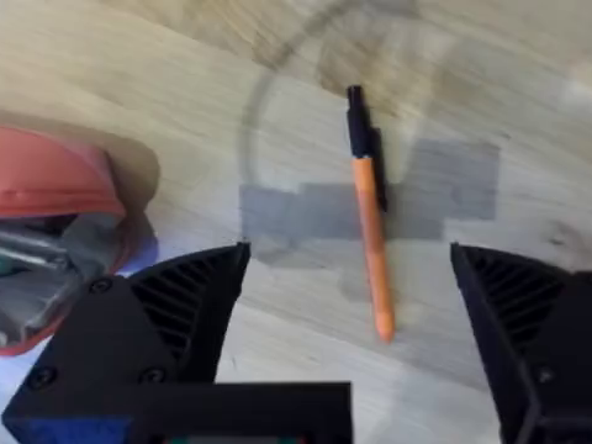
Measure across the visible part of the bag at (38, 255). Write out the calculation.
Real size ≈ 10.1 cm
Edge pixels: (38, 133), (38, 342)
Size in the image = 342 - 133 = 209 px
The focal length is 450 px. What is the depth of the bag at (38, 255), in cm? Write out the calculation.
Distance = focal length × real size / size in the image = 450 × 10.1 / 209 = 21.7 cm
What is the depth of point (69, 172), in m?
0.206
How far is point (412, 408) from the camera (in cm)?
29.1
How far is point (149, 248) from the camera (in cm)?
26.6
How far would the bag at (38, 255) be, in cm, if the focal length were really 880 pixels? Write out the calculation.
Distance = focal length × real size / size in the image = 880 × 10.1 / 209 = 42.5 cm
